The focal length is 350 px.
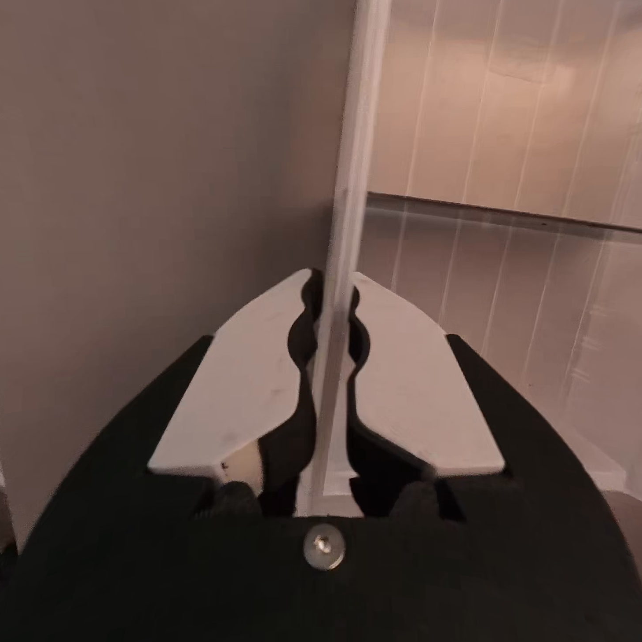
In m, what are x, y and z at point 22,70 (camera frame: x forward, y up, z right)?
(0.161, 0.115, -0.136)

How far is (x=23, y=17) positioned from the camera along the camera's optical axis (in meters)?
0.155

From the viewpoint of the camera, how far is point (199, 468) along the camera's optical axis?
2.63 inches

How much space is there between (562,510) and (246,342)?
0.073 m

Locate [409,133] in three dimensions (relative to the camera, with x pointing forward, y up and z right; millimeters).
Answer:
(187, 104, 49)

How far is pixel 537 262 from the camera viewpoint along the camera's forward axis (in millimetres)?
220

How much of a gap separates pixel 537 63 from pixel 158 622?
0.267 metres

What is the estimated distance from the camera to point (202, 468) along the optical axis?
0.219 feet

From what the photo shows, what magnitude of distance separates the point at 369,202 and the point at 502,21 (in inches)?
4.65

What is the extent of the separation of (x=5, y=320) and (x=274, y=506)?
185 millimetres

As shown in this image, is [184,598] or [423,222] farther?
[423,222]

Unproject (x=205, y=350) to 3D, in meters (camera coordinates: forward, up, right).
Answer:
(0.092, -0.007, -0.029)

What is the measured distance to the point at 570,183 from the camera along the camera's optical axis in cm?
20.6

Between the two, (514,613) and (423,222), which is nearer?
(514,613)

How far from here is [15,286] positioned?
18.8 centimetres

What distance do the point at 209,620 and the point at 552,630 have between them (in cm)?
4.1

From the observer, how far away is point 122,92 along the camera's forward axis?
168 mm

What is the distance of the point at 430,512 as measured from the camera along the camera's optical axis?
5.8 cm

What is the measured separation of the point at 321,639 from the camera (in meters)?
0.044

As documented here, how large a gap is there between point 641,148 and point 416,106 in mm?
142
